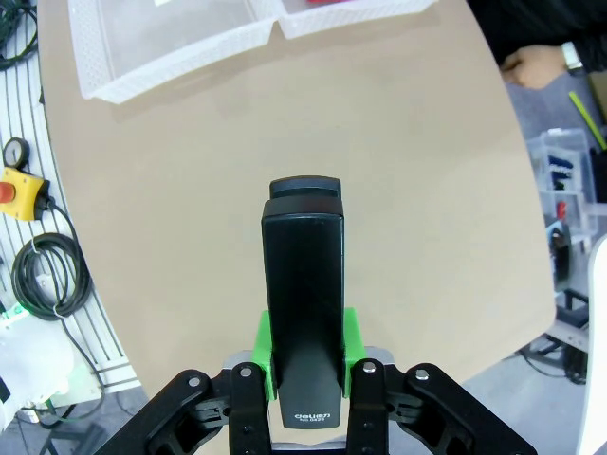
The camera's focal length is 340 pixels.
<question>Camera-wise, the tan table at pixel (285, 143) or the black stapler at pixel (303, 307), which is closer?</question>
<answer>The black stapler</answer>
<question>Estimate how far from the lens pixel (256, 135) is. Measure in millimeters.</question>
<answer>369 mm</answer>
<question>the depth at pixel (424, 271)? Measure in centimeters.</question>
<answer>40.2 cm</answer>
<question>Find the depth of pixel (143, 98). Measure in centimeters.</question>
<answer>35.1 cm</answer>
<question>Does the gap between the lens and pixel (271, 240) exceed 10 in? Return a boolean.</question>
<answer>False</answer>
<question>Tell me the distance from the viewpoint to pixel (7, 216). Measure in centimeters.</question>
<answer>45.7 cm</answer>
